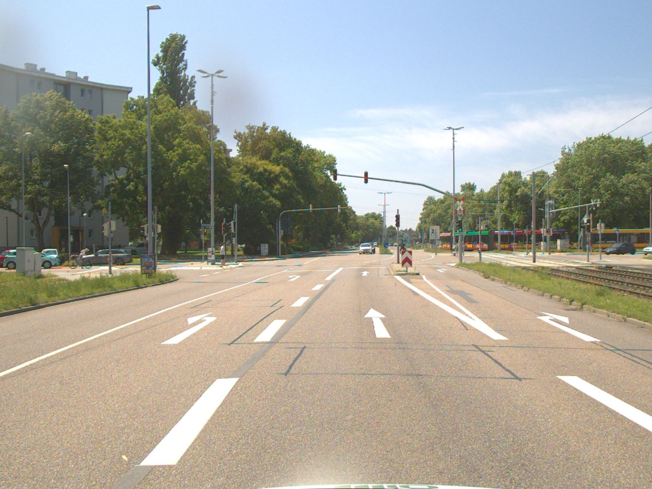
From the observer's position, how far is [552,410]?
6.16m

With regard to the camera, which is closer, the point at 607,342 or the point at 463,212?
the point at 607,342

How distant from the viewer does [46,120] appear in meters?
71.3

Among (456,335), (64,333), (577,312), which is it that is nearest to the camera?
(456,335)

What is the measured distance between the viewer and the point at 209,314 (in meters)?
15.2

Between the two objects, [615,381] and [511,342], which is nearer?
[615,381]

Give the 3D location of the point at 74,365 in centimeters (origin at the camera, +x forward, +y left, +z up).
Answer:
(901, 339, -156)

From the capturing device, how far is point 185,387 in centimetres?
727

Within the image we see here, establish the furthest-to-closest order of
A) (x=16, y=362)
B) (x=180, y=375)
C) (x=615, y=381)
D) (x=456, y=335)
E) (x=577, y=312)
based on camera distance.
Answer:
1. (x=577, y=312)
2. (x=456, y=335)
3. (x=16, y=362)
4. (x=180, y=375)
5. (x=615, y=381)

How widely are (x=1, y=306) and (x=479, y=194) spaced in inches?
1460

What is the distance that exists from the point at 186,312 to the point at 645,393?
445 inches

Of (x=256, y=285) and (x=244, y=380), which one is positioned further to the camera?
(x=256, y=285)

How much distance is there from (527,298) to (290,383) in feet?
45.4

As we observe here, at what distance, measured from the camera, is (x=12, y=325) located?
1464cm

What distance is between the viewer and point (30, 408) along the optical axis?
6.57 metres

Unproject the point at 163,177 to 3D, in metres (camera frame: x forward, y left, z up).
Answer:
(73.79, 18.03, 7.08)

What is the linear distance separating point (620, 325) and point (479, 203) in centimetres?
3578

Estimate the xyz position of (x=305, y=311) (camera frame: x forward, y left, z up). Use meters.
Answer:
(15.27, 0.49, -1.48)

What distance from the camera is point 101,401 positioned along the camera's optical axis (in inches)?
267

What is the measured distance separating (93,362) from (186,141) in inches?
2597

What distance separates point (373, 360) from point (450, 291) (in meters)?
13.4

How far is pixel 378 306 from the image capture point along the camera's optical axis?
16.4m

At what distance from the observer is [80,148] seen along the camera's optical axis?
77.7 m
